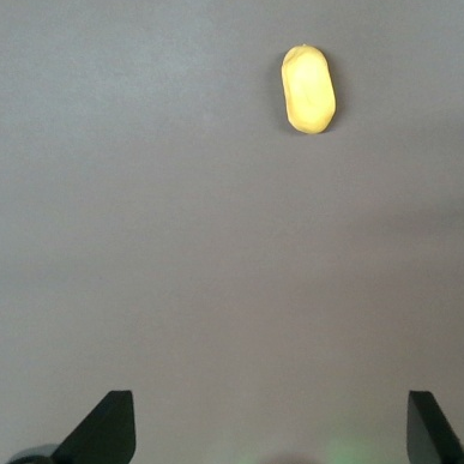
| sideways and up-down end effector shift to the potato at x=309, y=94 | right by 1.9cm / up by 19.2cm |
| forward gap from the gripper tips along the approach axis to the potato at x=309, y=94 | 33.9cm |
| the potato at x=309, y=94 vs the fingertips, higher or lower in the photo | higher |
